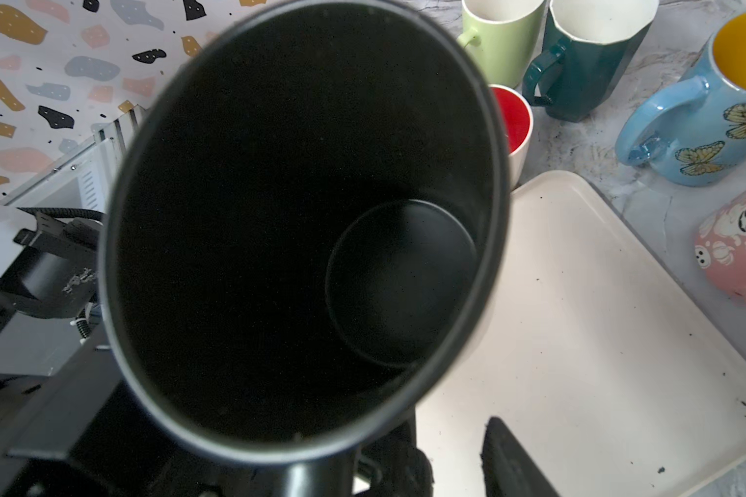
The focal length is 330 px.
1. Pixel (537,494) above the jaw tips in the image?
No.
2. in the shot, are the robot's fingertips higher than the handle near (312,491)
Yes.
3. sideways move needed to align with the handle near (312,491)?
1.5 centimeters to the left.
